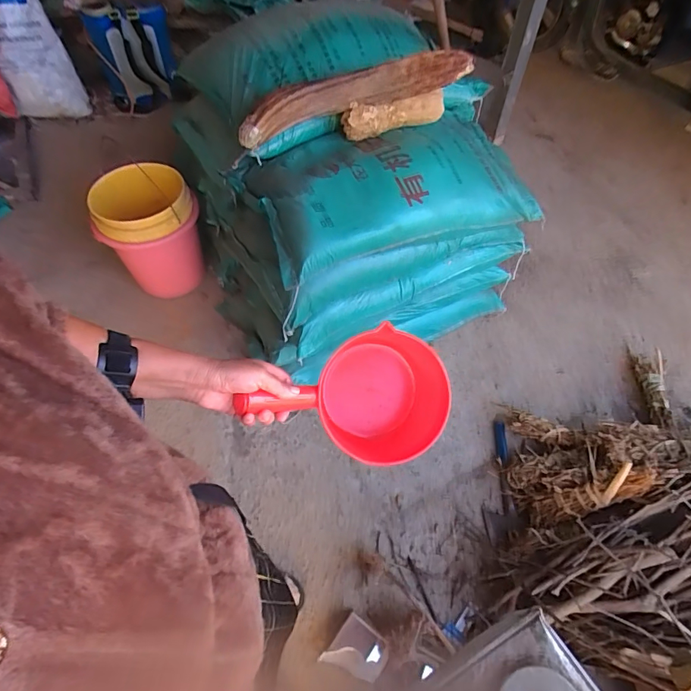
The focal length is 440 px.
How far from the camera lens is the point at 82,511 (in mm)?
210

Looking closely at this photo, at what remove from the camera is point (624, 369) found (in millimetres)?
1549

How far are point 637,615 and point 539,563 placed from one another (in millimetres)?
214

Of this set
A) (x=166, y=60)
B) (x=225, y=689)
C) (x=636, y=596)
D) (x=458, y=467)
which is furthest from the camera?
(x=166, y=60)

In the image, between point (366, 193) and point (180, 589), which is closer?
point (180, 589)

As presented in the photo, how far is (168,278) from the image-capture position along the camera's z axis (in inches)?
65.19

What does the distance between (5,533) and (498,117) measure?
2.601m

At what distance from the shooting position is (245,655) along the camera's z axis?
0.387 metres

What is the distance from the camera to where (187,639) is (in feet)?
0.840

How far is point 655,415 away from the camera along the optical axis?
1416 mm

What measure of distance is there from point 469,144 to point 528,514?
43.09 inches

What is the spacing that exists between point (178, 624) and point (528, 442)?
1.299 m

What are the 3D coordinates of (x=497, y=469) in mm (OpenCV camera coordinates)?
(459, 375, 1335)

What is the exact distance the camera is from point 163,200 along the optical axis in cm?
138.4

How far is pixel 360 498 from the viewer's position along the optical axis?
1.275 m

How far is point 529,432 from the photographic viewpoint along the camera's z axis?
1.352m

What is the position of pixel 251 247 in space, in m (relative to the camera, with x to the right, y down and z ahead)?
(-0.268, -0.281, 1.263)

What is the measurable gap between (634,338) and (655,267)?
15.51 inches

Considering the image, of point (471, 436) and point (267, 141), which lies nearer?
point (267, 141)

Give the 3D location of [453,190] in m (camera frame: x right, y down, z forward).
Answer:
(0.298, -0.428, 1.221)

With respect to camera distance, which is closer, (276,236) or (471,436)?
(276,236)

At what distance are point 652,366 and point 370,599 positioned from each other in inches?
47.61

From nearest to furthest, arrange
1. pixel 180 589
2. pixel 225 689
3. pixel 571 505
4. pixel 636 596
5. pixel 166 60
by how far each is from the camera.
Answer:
pixel 180 589
pixel 225 689
pixel 636 596
pixel 571 505
pixel 166 60
